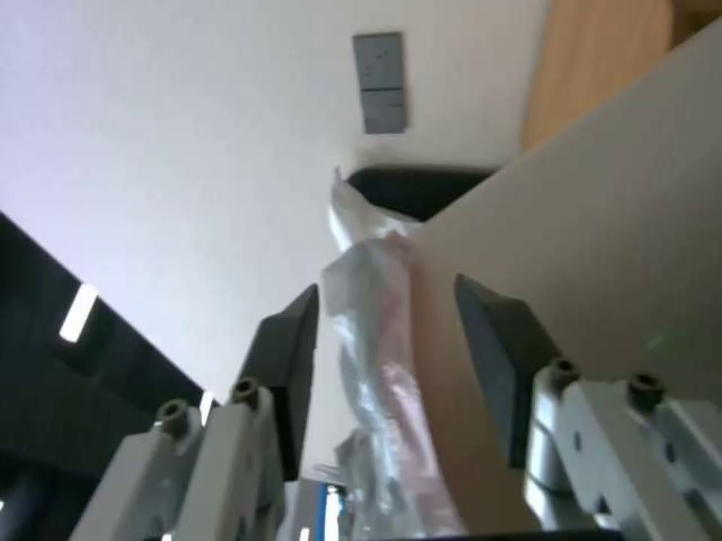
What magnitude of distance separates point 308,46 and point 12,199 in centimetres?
118.4

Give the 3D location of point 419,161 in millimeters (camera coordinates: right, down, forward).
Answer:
(129, -192, 841)

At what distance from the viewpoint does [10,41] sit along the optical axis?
30.71 inches

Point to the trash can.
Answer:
[602,225]

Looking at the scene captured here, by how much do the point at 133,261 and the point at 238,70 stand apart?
2.962 feet

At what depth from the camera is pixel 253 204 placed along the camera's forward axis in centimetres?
103.4

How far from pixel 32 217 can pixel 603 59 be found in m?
1.655

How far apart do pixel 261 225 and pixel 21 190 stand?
79.8cm

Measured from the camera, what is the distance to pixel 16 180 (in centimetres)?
112.1

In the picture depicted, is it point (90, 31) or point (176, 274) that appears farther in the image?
point (176, 274)

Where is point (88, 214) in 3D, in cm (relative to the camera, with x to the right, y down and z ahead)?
(-90.6, -14.2, 118.9)

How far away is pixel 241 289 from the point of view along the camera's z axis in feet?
4.562

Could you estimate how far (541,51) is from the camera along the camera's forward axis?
1.972 feet

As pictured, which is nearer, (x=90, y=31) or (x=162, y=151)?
(x=90, y=31)

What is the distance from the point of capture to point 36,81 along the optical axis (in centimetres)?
84.6

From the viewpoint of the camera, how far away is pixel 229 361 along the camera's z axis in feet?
6.351

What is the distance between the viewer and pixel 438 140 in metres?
0.794

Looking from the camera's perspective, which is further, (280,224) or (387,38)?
(280,224)
